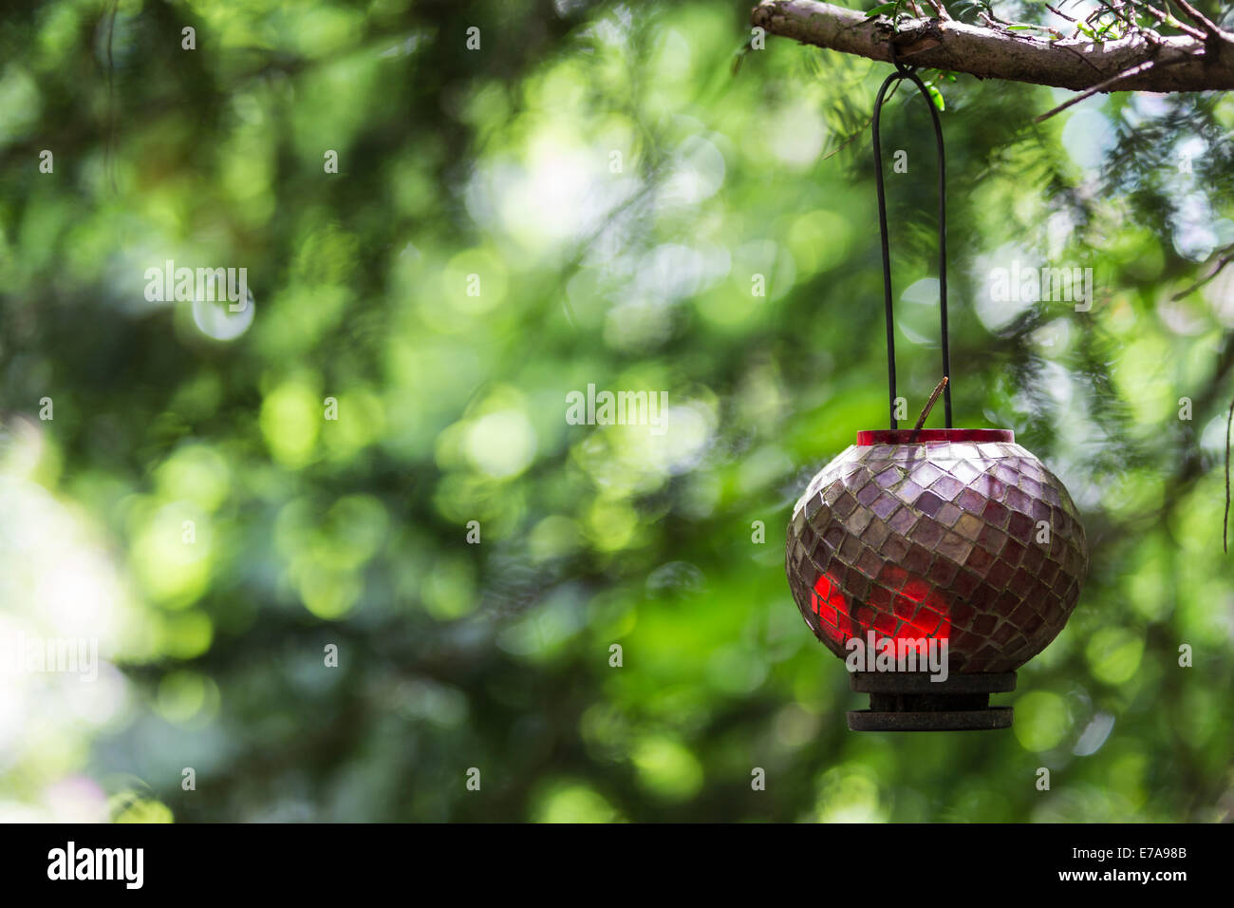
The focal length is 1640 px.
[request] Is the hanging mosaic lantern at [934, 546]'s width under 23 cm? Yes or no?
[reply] yes
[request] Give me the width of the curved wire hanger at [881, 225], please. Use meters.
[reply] 0.029 m
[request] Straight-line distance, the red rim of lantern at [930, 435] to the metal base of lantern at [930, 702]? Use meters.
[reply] 0.116 m
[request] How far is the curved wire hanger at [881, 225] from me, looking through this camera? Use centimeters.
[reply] 78.0 cm
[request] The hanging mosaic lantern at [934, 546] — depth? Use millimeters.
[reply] 690 mm
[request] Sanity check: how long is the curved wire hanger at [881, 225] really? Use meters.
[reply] 0.176 m
